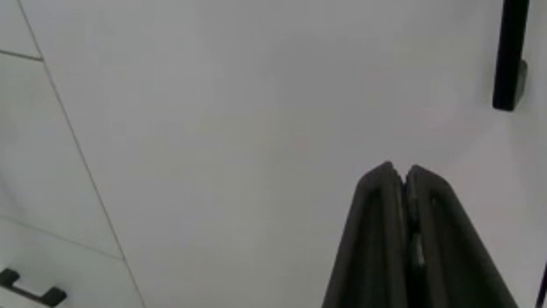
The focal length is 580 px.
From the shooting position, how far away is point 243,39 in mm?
353

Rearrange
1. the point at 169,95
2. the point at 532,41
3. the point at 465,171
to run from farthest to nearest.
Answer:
the point at 169,95 > the point at 465,171 > the point at 532,41

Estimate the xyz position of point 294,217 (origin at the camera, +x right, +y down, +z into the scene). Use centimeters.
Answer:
(1.5, 4.7, 41.8)

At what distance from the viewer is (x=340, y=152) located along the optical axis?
359mm

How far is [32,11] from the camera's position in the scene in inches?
17.73

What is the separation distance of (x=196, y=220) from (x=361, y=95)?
0.710 feet

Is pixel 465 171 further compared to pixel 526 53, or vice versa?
pixel 465 171

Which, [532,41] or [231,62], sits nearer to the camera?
[532,41]

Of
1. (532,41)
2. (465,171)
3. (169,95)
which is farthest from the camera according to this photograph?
(169,95)

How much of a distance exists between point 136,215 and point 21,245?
0.809 feet

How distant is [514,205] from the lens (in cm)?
30.9

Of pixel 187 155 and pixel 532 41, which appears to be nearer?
pixel 532 41

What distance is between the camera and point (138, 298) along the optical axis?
0.64 meters

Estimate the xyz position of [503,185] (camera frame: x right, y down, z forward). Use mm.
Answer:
(128, 18, 306)

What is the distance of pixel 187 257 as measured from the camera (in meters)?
0.53

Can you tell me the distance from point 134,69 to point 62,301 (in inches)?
16.93

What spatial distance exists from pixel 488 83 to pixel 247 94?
0.516ft

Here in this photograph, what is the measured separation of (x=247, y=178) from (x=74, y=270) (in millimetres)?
347

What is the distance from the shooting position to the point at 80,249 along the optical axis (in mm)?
638

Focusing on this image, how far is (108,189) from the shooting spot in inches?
21.10

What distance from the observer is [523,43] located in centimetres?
23.8

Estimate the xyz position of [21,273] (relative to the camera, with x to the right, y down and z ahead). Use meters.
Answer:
(-0.314, 0.154, 0.764)

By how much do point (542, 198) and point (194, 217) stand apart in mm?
286
